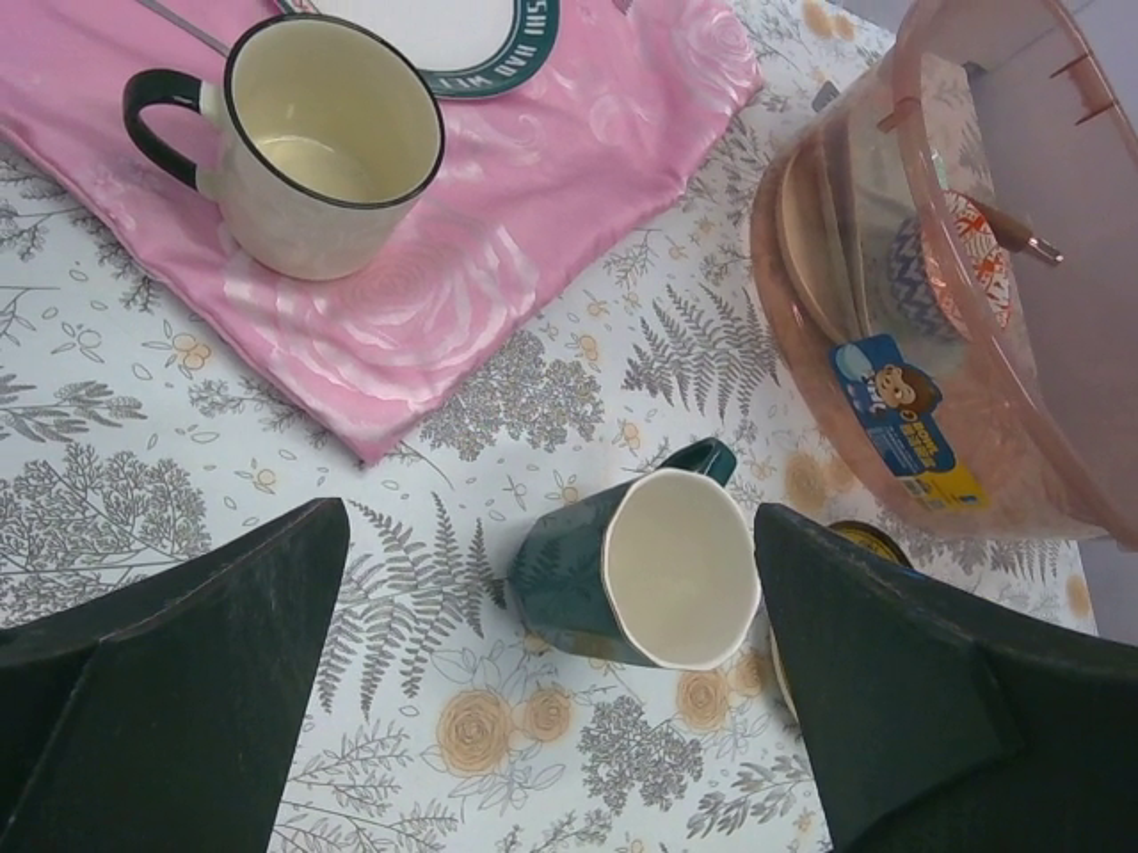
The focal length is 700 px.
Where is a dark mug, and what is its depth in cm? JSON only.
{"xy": [637, 573], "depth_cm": 35.0}
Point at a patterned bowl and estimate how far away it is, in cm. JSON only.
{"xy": [937, 315], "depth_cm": 38.7}
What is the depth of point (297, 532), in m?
0.122
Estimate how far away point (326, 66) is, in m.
0.307
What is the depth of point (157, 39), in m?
0.336
